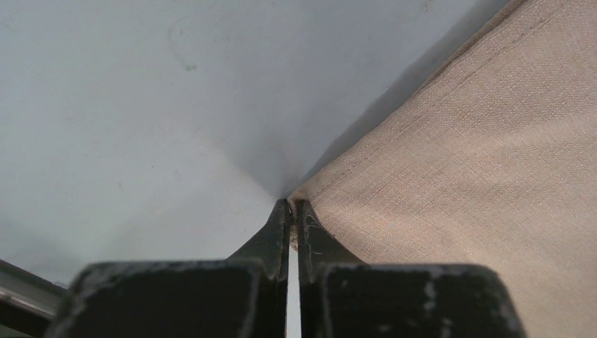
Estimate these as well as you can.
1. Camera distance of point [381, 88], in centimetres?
Point [381, 88] has a depth from the camera of 12.4 centimetres.
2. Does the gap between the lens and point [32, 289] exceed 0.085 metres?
yes
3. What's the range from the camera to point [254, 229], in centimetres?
The z-distance from the camera to point [254, 229] is 16.1 centimetres.
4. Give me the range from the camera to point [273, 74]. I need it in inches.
The distance from the camera to point [273, 74] is 4.7 inches.
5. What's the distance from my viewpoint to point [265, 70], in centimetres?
Looking through the camera, point [265, 70] is about 11.7 centimetres away.
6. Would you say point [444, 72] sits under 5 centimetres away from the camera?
no
